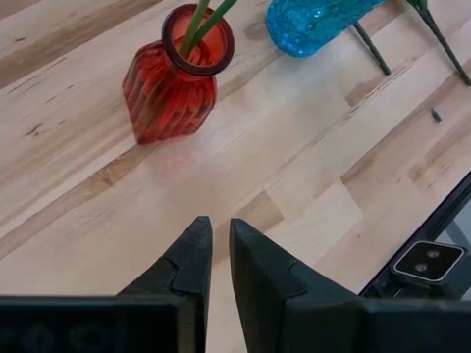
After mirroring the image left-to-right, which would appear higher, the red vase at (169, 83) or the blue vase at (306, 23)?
the blue vase
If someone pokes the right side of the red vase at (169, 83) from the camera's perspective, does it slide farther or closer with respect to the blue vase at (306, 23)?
farther
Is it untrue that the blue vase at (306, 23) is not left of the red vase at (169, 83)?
no
